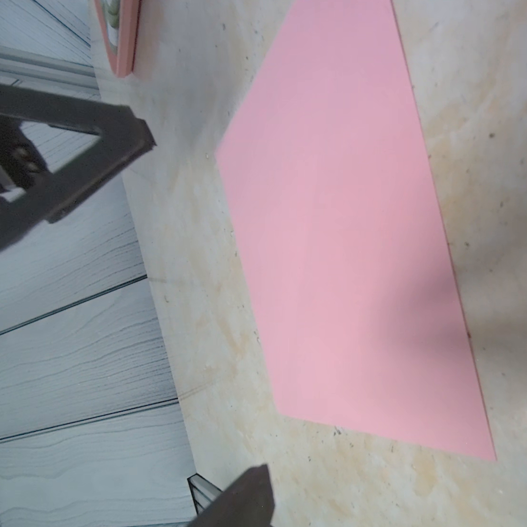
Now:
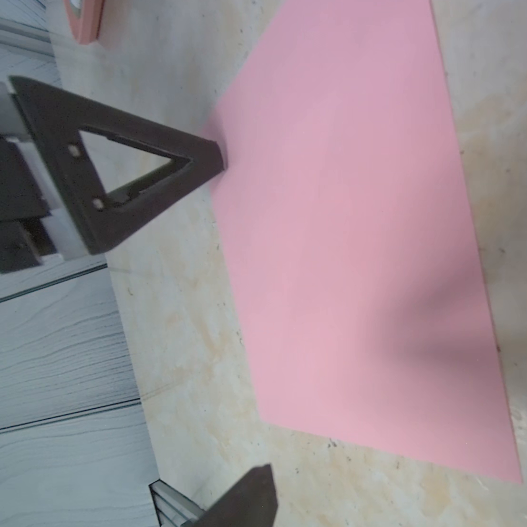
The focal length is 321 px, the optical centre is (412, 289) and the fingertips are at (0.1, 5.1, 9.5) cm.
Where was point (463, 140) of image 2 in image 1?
[430, 145]
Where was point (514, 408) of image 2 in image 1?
[486, 390]
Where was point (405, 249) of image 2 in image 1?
[389, 247]
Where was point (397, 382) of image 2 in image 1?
[388, 371]
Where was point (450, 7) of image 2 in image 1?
[413, 27]
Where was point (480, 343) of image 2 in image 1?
[454, 330]
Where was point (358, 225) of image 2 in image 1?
[349, 228]
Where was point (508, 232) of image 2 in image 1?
[471, 227]
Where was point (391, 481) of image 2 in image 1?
[387, 464]
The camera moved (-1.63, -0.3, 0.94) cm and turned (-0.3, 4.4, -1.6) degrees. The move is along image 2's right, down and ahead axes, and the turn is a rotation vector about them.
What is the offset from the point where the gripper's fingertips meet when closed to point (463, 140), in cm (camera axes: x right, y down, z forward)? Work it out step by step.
In image 1: (430, 145)
Lens distortion: small
Without the rotation = (430, 145) rotated by (0.3, -4.4, 1.6) degrees = (409, 143)
Disparity in x = 409 - 463 = -54 px
Pixels from centre = 409 - 412 = -3 px
Depth = (focal length * move right - pixels from centre * move ahead) / disparity = (321 * (-1.63) - (-3) * 0.94) / (-54) = (-523.23 - (-2.82)) / (-54) = -520.41 / (-54) = 9.6 cm
Right of the camera ~ 1.5 cm
Down from the camera ~ -4.2 cm
Offset = (right, down, depth) - fingertips = (1.5, -4.2, 9.6) - (0.1, 5.1, 9.5) = (1.4, -9.3, 0.1) cm
Would the fingertips close on that exact spot? no
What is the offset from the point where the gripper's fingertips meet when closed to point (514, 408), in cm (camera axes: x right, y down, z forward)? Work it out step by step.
In image 1: (486, 390)
Lens distortion: small
Without the rotation = (486, 390) rotated by (0.3, -4.4, 1.6) degrees = (458, 388)
Disparity in x = 458 - 514 = -56 px
Pixels from centre = 458 - 412 = 46 px
Depth = (focal length * move right - pixels from centre * move ahead) / disparity = (321 * (-1.63) - 46 * 0.94) / (-56) = (-523.23 - 43.24) / (-56) = -566.47 / (-56) = 10.1 cm
Right of the camera ~ 3.2 cm
Down from the camera ~ 3.5 cm
Offset = (right, down, depth) - fingertips = (3.2, 3.5, 10.1) - (0.1, 5.1, 9.5) = (3.1, -1.6, 0.6) cm
Would the fingertips close on that exact spot? maybe
